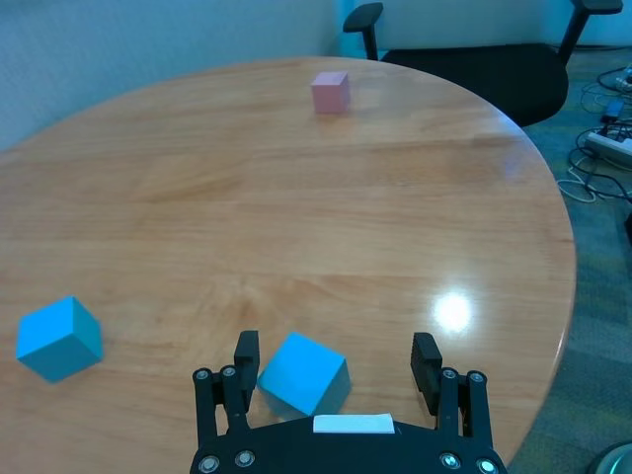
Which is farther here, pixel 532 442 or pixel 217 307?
pixel 532 442

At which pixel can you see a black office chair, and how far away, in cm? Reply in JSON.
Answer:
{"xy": [465, 58], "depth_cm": 120.3}

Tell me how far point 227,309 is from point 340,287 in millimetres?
71

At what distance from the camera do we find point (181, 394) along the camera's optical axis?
204mm

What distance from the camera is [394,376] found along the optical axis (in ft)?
0.632

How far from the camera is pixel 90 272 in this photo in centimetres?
28.5

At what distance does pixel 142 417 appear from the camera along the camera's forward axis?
0.199 meters

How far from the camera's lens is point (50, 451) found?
7.61 inches

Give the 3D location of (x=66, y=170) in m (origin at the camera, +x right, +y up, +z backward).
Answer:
(-0.258, 0.075, -0.405)

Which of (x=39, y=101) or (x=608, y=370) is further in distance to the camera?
(x=608, y=370)

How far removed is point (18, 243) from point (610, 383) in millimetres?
1118

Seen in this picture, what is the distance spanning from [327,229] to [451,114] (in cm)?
18.3

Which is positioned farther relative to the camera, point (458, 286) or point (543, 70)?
point (543, 70)

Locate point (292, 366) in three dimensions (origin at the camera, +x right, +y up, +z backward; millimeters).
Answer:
(-8, -56, -173)

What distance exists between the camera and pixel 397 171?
31.2cm

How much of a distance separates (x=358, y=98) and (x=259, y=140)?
0.393 feet

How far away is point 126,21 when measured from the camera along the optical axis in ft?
1.912

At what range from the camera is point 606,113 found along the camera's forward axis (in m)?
1.579
